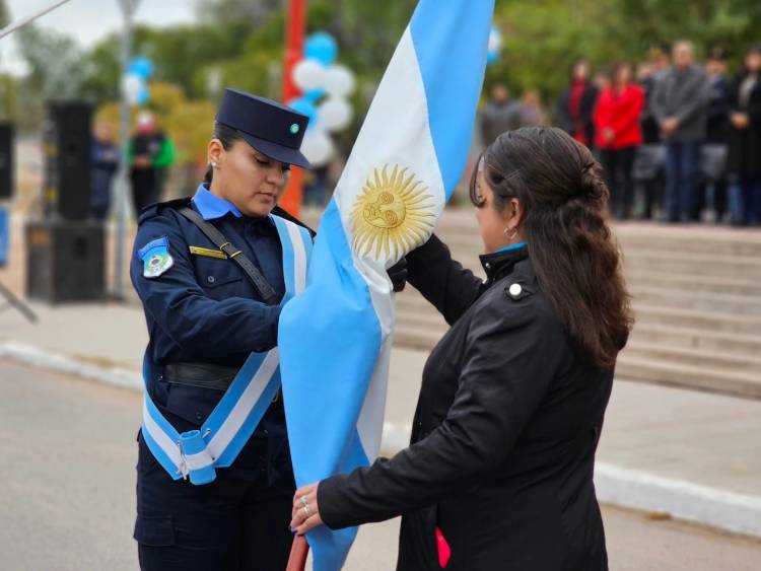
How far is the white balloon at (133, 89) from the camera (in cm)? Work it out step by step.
Endpoints: (133, 74), (133, 105)
Real span ≈ 36.2 cm
Apparent span = 105 − 74 = 31 px
Focal length ≈ 1270 px
Depth = focal length × real span / apparent span = 1270 × 36.2 / 31 = 1483.0 cm
